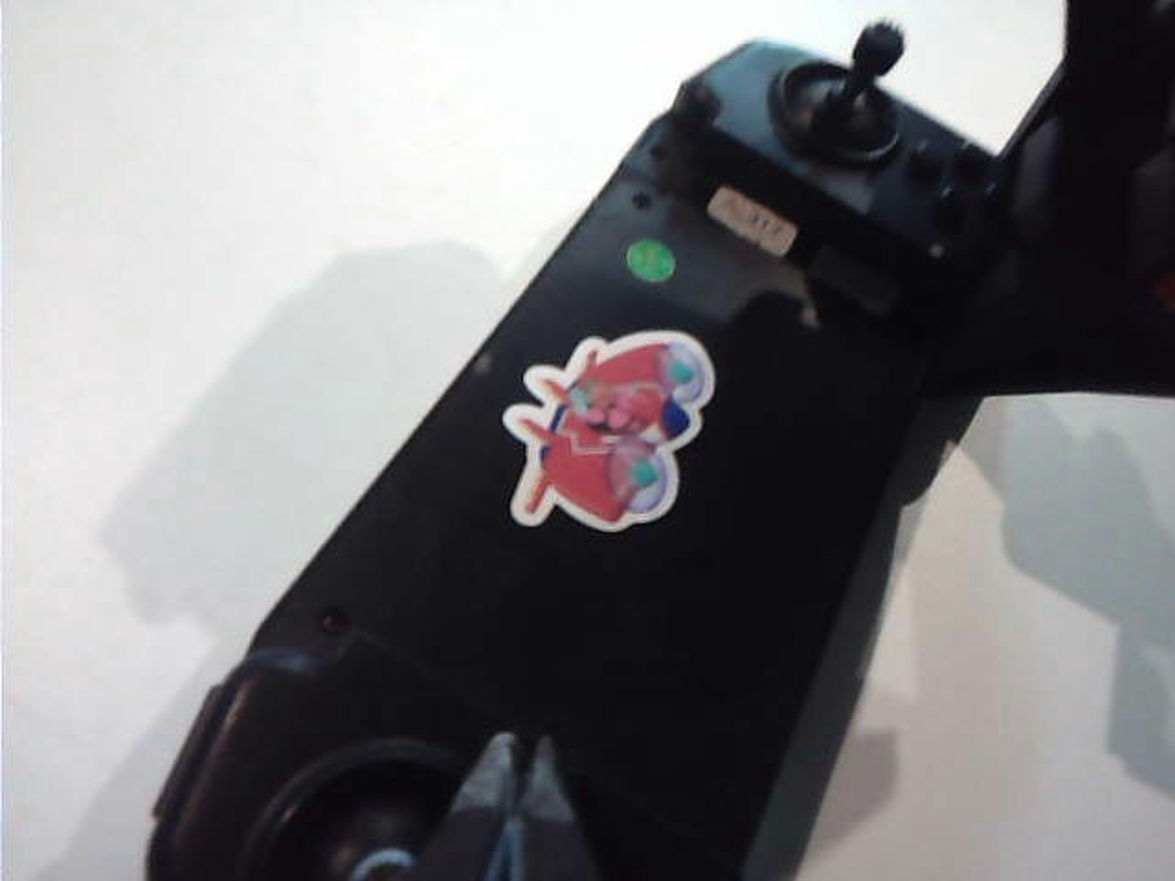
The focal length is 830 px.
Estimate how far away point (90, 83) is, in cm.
18.3
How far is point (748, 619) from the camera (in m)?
0.14
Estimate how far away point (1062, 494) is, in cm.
21.0
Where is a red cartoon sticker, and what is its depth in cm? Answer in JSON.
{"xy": [608, 430], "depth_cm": 15.1}
